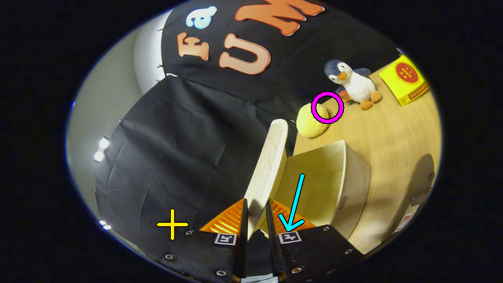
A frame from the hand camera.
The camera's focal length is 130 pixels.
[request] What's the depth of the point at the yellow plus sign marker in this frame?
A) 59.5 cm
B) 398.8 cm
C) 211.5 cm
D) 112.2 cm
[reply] A
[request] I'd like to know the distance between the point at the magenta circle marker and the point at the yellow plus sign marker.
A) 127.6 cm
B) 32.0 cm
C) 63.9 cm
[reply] A
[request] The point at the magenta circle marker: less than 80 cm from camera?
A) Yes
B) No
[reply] A
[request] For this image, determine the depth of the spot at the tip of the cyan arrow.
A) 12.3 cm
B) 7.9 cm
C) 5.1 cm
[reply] B
